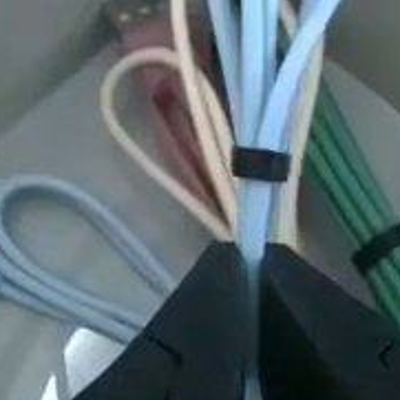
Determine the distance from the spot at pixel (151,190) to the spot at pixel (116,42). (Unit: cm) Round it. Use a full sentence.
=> The spot at pixel (116,42) lies at a distance from the spot at pixel (151,190) of about 4 centimetres.
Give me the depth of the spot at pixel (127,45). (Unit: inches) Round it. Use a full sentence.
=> Measured from the camera, the spot at pixel (127,45) is 7 inches away.
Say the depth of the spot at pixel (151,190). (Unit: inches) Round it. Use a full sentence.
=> The spot at pixel (151,190) sits 7 inches from the camera.
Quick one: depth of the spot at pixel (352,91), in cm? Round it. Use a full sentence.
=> The spot at pixel (352,91) sits 19 centimetres from the camera.
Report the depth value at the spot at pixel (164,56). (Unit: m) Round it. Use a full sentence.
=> The z-distance from the camera to the spot at pixel (164,56) is 0.18 metres.
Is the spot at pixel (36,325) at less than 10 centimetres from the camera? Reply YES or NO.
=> NO.
